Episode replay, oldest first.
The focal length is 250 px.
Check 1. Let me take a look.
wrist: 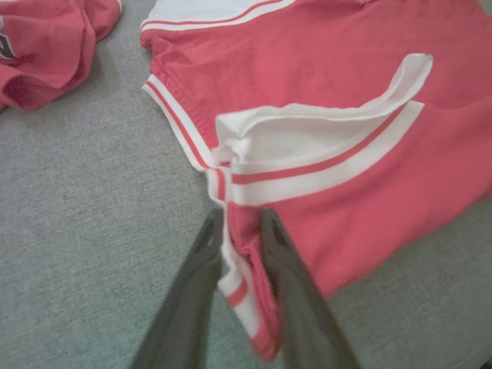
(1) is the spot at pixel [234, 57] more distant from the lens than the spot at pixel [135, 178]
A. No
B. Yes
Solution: B
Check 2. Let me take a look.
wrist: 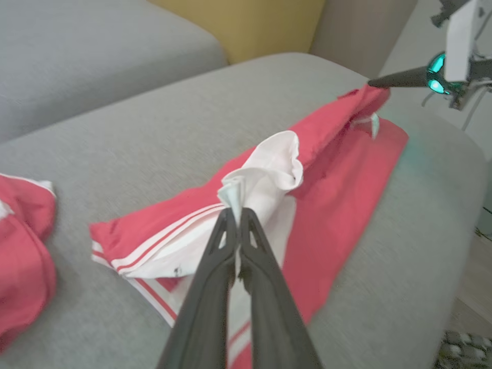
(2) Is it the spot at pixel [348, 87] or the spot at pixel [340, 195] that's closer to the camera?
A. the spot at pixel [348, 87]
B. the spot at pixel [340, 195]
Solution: B
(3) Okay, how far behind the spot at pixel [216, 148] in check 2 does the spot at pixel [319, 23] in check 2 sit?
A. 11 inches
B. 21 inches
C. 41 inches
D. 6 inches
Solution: B
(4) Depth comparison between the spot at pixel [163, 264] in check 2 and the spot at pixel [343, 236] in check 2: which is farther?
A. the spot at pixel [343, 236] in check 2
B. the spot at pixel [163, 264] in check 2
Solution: A
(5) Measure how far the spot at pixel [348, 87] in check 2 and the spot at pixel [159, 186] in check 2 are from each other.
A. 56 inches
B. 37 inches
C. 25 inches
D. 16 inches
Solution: D
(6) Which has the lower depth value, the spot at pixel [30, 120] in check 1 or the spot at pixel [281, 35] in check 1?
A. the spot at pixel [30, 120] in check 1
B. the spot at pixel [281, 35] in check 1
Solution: A
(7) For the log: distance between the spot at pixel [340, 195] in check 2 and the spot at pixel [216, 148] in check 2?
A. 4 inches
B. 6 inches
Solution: B
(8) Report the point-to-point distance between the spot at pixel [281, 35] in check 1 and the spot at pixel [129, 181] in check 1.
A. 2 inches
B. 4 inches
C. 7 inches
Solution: C
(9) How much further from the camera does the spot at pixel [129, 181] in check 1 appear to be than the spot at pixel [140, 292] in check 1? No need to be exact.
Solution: 1 inch
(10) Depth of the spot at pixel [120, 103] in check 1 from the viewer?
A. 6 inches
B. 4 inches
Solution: A
